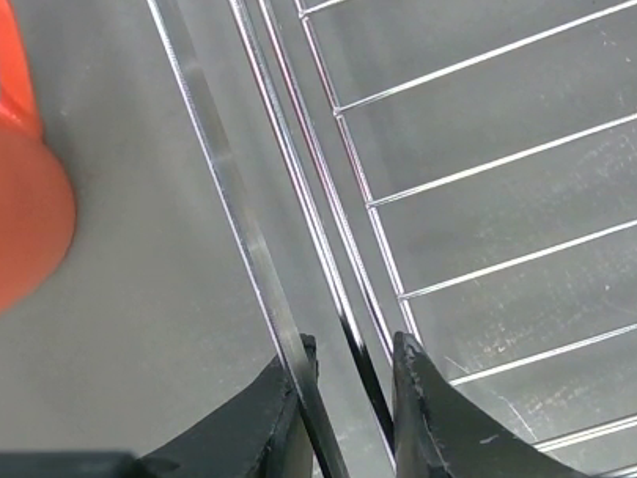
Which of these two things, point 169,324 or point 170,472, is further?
point 169,324

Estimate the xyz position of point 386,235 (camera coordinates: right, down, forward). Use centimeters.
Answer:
(2.3, -0.1, 21.1)

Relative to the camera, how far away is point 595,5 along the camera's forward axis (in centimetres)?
19.6

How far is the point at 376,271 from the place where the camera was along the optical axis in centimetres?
21.2

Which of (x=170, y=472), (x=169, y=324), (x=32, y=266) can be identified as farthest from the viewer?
(x=169, y=324)

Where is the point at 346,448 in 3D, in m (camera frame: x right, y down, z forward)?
(0.010, 0.076, 0.219)

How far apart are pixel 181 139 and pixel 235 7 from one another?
0.048m

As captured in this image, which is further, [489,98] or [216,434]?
[489,98]

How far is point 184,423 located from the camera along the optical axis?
22.6 centimetres

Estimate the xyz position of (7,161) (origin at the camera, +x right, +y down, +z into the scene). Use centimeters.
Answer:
(-8.9, -2.2, 18.0)

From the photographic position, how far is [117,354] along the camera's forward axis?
0.228 metres

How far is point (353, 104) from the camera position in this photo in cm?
20.9

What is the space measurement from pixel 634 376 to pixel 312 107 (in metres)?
0.144

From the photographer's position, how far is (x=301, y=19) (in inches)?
8.24

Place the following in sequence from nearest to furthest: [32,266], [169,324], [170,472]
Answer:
[170,472]
[32,266]
[169,324]

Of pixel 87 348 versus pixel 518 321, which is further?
pixel 87 348

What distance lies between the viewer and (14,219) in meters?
0.179

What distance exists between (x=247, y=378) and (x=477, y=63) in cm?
13.4

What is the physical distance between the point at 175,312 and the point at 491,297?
0.112 m

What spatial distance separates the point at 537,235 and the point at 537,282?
0.016 metres

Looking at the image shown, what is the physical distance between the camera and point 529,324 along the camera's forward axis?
20.6cm

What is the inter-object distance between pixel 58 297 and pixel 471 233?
15.1 centimetres

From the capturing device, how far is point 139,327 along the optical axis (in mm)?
226
